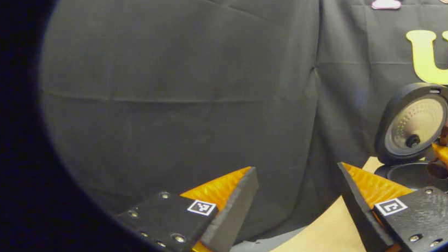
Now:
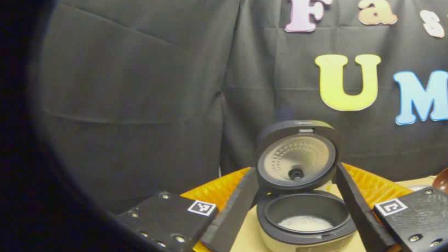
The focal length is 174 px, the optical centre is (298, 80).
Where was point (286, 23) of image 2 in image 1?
[372, 1]
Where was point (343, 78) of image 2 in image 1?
[434, 53]
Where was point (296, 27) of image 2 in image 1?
[382, 4]
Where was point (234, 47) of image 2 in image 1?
[322, 24]
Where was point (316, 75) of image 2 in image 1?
[409, 49]
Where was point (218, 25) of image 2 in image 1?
[305, 4]
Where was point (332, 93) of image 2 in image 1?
[425, 67]
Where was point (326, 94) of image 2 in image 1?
[419, 67]
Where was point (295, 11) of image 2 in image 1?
out of view
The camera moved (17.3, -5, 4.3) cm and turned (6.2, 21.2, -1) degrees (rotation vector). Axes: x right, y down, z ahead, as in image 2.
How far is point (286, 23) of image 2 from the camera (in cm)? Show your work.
Same point in image 1: (372, 1)
Lens distortion: too large to triangulate
Estimated depth ~ 103.1 cm
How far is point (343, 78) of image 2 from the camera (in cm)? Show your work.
Same point in image 1: (434, 53)
Lens distortion: too large to triangulate
Estimated depth ~ 88.9 cm
